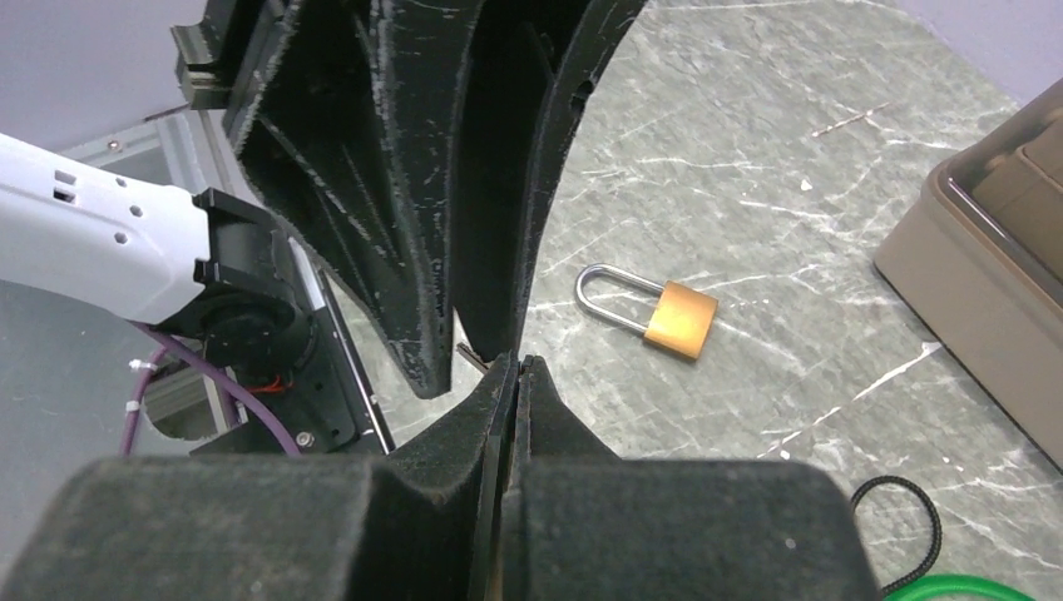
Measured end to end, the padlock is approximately twelve centimetres.
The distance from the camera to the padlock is forty-three centimetres.
